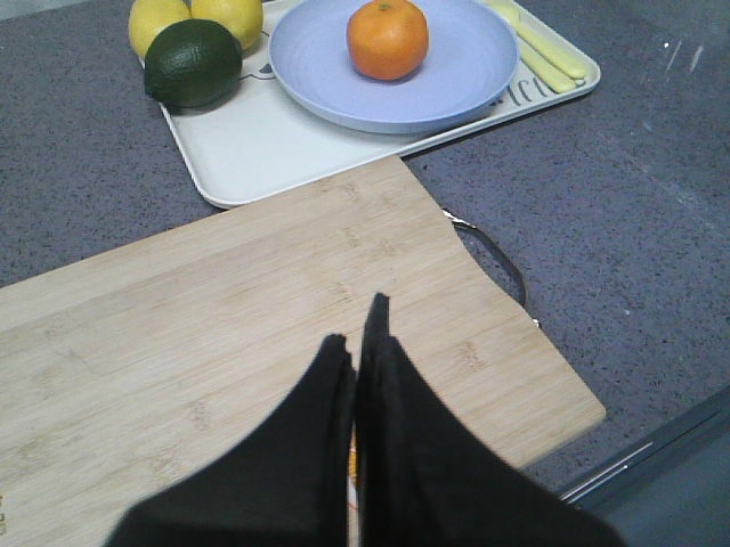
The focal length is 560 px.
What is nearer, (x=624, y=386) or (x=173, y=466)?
(x=173, y=466)

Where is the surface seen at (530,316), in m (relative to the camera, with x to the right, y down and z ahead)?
(0.106, 0.044, 0.362)

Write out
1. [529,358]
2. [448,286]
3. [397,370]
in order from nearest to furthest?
1. [397,370]
2. [529,358]
3. [448,286]

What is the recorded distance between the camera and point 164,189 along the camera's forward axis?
434 mm

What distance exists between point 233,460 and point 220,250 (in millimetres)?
320

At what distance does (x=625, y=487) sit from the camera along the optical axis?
29.5cm

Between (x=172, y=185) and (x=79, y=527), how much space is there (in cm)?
24.8

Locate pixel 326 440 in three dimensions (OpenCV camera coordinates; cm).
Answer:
(-0.5, 2.5, 7.4)

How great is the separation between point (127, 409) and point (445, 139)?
306 mm

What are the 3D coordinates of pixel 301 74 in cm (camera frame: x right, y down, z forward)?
(-6.0, -16.3, 52.5)

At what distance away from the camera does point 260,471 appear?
6.5 cm

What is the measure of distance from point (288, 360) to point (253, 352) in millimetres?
21

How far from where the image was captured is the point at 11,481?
0.280 metres

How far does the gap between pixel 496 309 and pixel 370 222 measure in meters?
0.106

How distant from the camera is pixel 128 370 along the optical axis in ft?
1.047

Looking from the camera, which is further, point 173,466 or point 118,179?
point 118,179

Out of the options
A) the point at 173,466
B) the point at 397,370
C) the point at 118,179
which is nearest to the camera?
the point at 397,370

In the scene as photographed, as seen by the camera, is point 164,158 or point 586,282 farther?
point 164,158

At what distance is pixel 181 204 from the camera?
423mm

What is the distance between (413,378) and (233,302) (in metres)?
0.270

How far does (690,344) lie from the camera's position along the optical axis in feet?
1.149

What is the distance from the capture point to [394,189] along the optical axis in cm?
41.4

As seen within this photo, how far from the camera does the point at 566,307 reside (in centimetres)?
36.7
